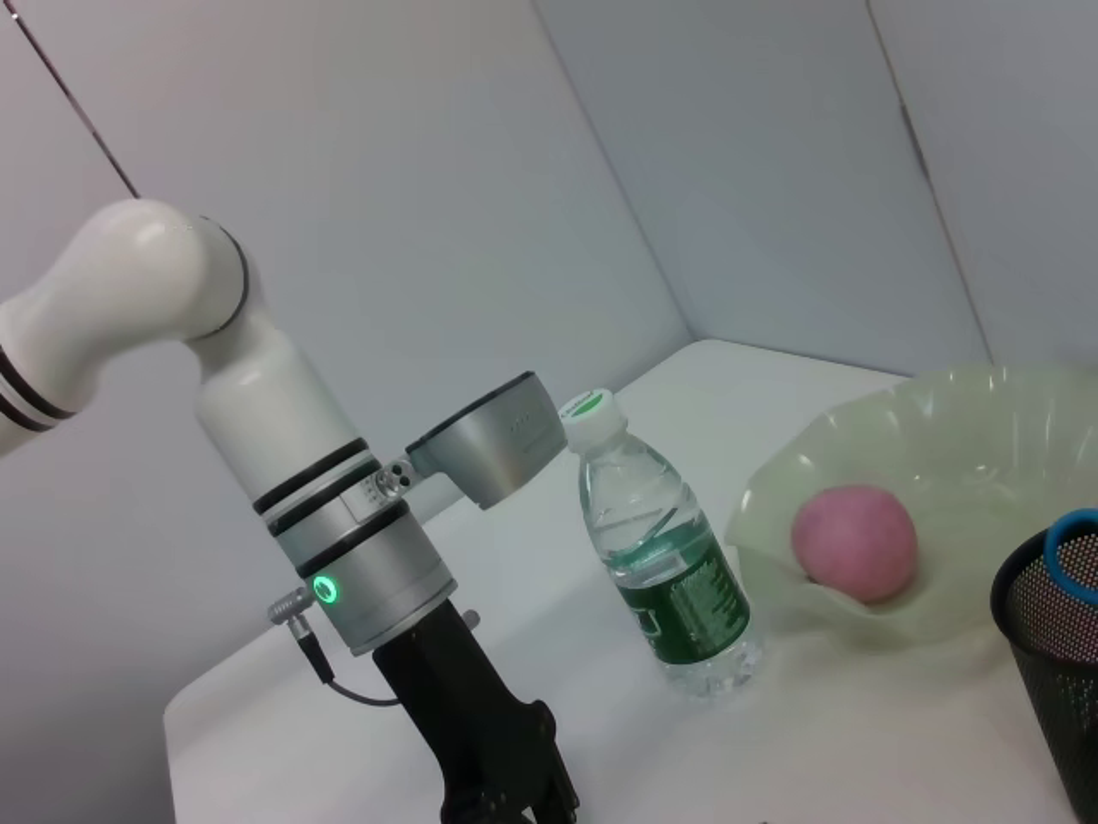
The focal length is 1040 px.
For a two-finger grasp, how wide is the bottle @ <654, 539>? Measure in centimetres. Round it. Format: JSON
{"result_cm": 6}

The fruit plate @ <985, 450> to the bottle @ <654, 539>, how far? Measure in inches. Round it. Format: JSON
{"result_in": 9}

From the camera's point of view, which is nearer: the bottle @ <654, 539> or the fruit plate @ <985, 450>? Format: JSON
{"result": "bottle"}

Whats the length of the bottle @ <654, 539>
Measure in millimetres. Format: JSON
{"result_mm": 179}

